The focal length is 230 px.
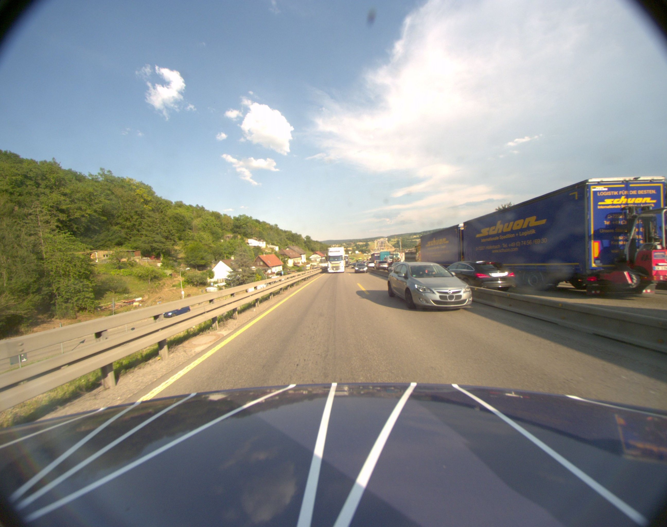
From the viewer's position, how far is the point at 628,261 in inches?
295

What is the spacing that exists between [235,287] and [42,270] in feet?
97.7

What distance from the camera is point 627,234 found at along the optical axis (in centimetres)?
778

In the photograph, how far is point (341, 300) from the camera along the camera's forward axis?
33.1ft

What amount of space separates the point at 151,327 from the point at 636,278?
493 inches

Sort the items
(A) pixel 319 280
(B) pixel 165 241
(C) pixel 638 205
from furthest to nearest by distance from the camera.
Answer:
1. (B) pixel 165 241
2. (A) pixel 319 280
3. (C) pixel 638 205

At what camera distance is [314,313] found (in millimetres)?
7786

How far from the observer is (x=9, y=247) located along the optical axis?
2782cm

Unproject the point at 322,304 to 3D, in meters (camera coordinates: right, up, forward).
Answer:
(-0.50, -1.55, 9.61)

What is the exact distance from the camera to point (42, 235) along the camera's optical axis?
108 feet

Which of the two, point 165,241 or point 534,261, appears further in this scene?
point 165,241

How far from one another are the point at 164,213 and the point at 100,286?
27260mm

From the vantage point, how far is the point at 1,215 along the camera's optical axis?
30.9 m

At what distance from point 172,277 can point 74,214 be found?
22718 mm

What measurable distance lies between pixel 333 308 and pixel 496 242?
394 inches

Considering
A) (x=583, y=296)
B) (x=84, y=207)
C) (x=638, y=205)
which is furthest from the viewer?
(x=84, y=207)

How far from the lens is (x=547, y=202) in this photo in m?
9.44

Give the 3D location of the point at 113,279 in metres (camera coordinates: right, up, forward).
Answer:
(-40.10, -2.34, 42.48)

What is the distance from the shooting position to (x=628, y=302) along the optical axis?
7.70m

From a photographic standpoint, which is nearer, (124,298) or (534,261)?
(534,261)

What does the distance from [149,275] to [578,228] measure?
68992mm

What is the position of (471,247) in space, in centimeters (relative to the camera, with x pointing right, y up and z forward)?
(872, 121, 1494)
